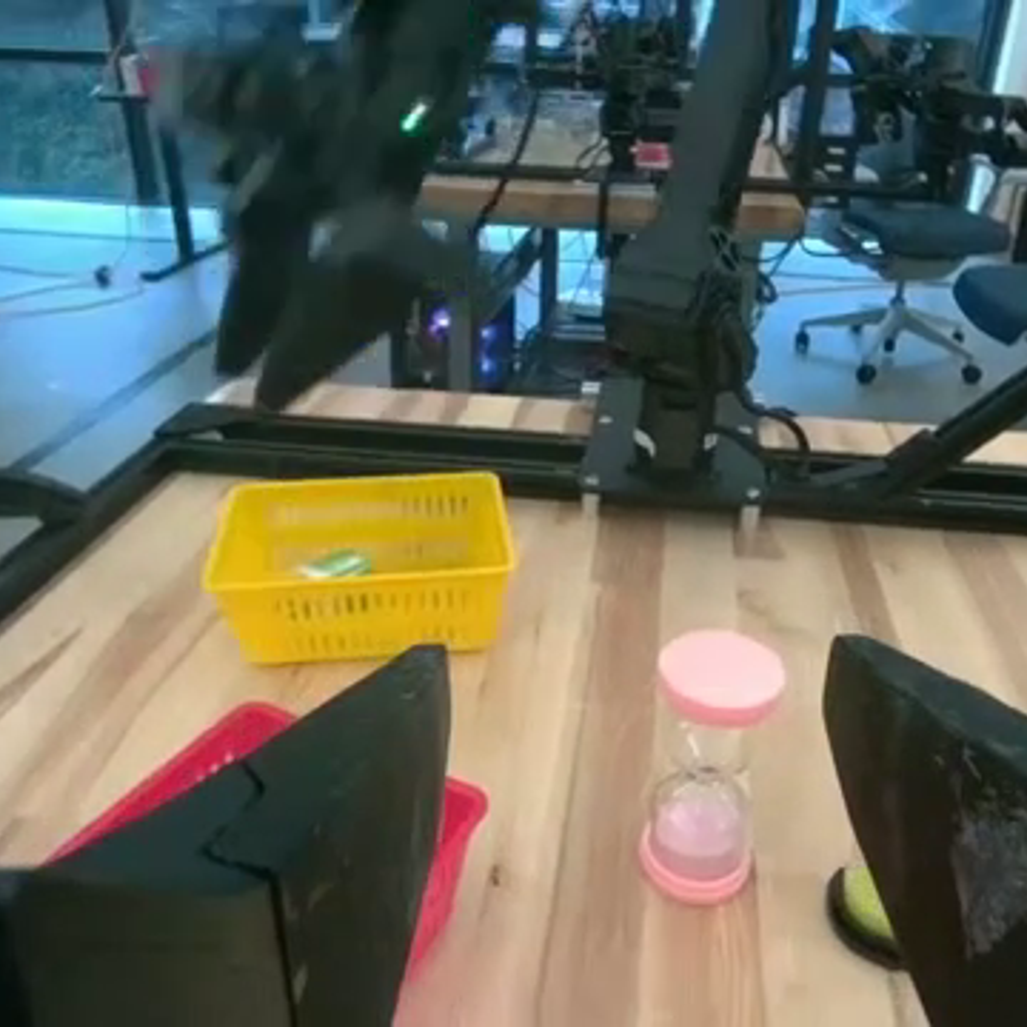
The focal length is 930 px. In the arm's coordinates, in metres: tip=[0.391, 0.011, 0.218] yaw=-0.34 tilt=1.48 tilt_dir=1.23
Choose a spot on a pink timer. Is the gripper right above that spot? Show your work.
Pink timer: pixel (720, 668)
Where the gripper would land: below the picture
Error right in the picture ~ 0.046 m
Error up in the picture ~ 0.180 m
Picture right, in the arm's axes = (cos(yaw), sin(yaw)) = (cos(-0.34), sin(-0.34)) = (0.943, -0.333)
Picture up, in the arm's axes = (-sin(yaw), cos(yaw)) = (0.333, 0.943)
Move = error right * picture right + error up * picture up = 0.046 * (0.943, -0.333) + 0.180 * (0.333, 0.943) = (0.103, 0.154) m
Goal = tip + move = (0.391, 0.011) + (0.103, 0.154) = (0.494, 0.165) m
Distance to move = sqrt(0.103**2 + 0.154**2) = 0.185 m
Lined up (within 0.02 m)? 0.185 >= 0.02, so no
